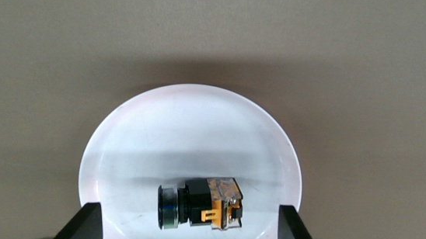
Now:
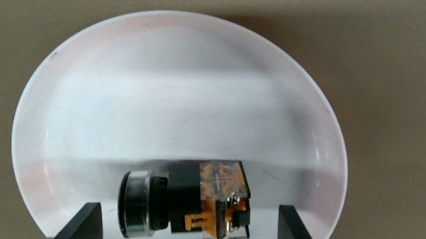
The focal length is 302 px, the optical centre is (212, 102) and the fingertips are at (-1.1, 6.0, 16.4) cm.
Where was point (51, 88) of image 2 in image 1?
[109, 129]
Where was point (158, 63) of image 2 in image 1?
[182, 113]
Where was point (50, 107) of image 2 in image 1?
[106, 142]
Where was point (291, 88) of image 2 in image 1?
[266, 130]
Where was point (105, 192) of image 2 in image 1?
[136, 202]
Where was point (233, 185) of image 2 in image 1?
[231, 192]
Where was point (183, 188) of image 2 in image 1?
[200, 194]
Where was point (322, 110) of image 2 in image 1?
[285, 144]
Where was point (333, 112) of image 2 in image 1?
[291, 145]
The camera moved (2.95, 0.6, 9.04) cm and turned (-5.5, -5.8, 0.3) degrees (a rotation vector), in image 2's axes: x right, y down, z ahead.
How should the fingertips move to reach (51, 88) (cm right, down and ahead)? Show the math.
In image 1: (109, 129)
Lens distortion: small
Corrected for the turn = (109, 129) rotated by (5.5, 5.8, -0.3) degrees = (143, 100)
Disparity in x = 143 − 51 = 92 px
Pixels from centre = 143 − 212 = -69 px
Depth = (focal length × move right − pixels from centre × move ahead) / disparity = (302 × 2.95 − (-69) × 9.04) / 92 = (890.9 − (-623.76)) / 92 = 1514.66 / 92 = 16.5 cm
Right of the camera = (x − centre x) × depth / focal length = (51 − 212) × 16.5 / 302 = -8.8 cm
Down from the camera = (y − centre y) × depth / focal length = (88 − 102) × 16.5 / 302 = -0.8 cm
Offset = (right, down, depth) − fingertips = (-8.8, -0.8, 16.5) − (-1.1, 6.0, 16.4) = (-7.7, -6.8, 0.1) cm
Is that point where the fingertips would close? no
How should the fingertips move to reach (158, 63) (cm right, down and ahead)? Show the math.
In image 1: (182, 113)
Lens distortion: small
Corrected for the turn = (182, 113) rotated by (5.5, 5.8, -0.3) degrees = (213, 84)
Disparity in x = 213 − 158 = 55 px
Pixels from centre = 213 − 212 = 1 px
Depth = (focal length × move right − pixels from centre × move ahead) / disparity = (302 × 2.95 − 1 × 9.04) / 55 = (890.9 − 9.04) / 55 = 881.86 / 55 = 16.0 cm
Right of the camera = (x − centre x) × depth / focal length = (158 − 212) × 16.0 / 302 = -2.9 cm
Down from the camera = (y − centre y) × depth / focal length = (63 − 102) × 16.0 / 302 = -2.1 cm
Offset = (right, down, depth) − fingertips = (-2.9, -2.1, 16.0) − (-1.1, 6.0, 16.4) = (-1.8, -8.1, -0.4) cm
Is that point where the fingertips would close? no
